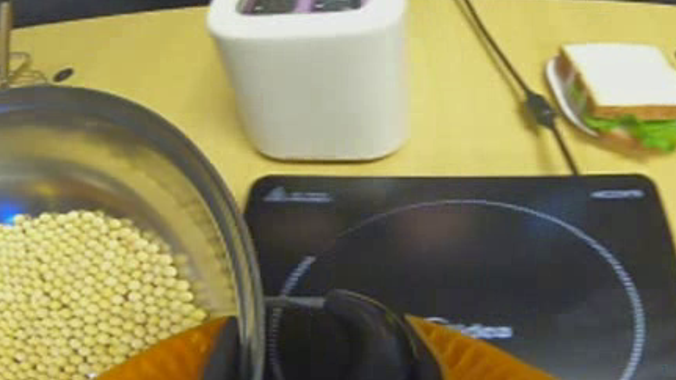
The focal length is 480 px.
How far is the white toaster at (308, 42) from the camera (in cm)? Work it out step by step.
Real span ≈ 11.3 cm
Opposite edges: (214, 42), (407, 42)
Apparent span = 407 − 214 = 193 px
Distance = focal length × real span / apparent span = 480 × 11.3 / 193 = 28.1 cm
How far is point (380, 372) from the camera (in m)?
0.107
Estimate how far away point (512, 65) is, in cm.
41.5
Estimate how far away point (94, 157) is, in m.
0.206
